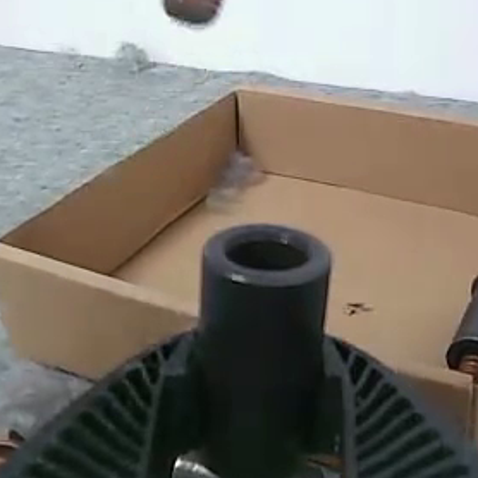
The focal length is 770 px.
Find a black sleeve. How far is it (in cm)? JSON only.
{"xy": [263, 296], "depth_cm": 10.4}
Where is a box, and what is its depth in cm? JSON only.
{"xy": [73, 296], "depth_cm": 21.3}
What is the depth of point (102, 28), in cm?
54.6
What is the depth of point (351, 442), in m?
0.098
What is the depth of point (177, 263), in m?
0.288
